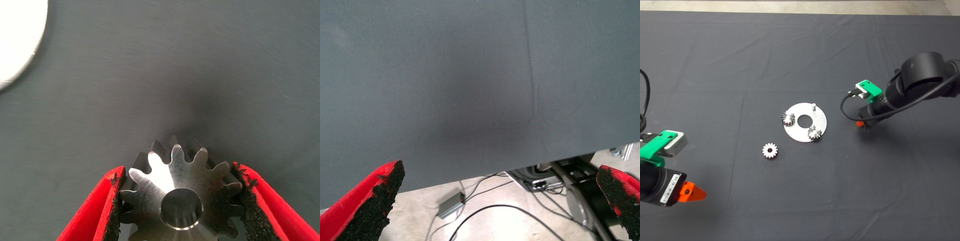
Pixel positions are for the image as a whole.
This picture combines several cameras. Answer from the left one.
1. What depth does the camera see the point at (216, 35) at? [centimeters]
Around 14.3 cm.
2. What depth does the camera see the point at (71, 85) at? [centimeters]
Around 15.0 cm.
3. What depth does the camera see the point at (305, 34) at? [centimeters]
Around 14.7 cm.
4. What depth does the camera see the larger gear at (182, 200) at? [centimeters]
Around 8.0 cm.
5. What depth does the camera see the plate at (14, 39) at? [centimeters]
Around 13.0 cm.
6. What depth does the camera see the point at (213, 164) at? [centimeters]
Around 7.9 cm.
